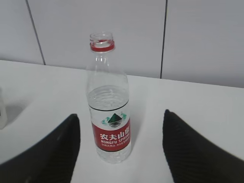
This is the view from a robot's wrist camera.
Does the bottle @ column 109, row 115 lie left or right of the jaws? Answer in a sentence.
Relative to the end effector, the bottle @ column 109, row 115 falls on the left.

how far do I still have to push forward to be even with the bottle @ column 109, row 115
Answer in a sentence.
In the pointing direction, the distance still to close between the jaws and the bottle @ column 109, row 115 is 129 mm.

